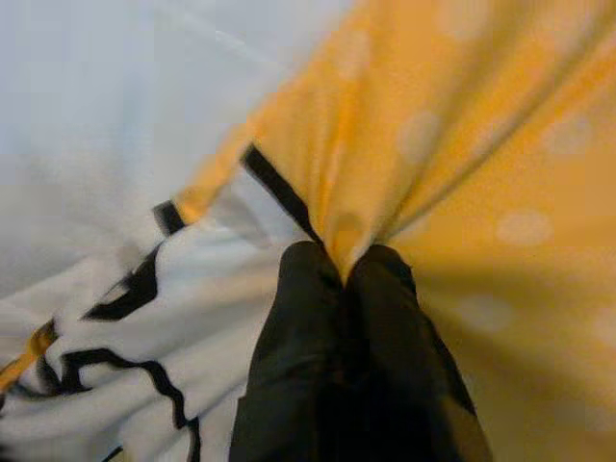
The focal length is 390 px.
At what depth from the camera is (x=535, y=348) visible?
0.277 feet

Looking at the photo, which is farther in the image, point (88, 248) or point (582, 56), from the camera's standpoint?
point (88, 248)

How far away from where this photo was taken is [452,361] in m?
0.07

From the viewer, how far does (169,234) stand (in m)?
0.11

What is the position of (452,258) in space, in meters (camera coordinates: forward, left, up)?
(0.088, -0.033, -0.007)

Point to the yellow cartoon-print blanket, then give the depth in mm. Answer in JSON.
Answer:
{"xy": [462, 144], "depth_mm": 79}

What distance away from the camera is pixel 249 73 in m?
0.10

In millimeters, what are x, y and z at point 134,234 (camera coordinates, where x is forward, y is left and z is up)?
(118, 52, -2)

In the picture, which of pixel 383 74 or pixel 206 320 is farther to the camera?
pixel 206 320

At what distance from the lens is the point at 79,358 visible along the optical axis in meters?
0.12

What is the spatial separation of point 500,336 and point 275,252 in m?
0.06

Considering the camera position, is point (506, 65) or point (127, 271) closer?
point (506, 65)

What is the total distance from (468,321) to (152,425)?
0.10m

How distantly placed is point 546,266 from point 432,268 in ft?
0.07

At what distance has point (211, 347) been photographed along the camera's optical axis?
0.370 feet

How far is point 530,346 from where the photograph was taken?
0.09m

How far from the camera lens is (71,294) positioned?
0.413ft
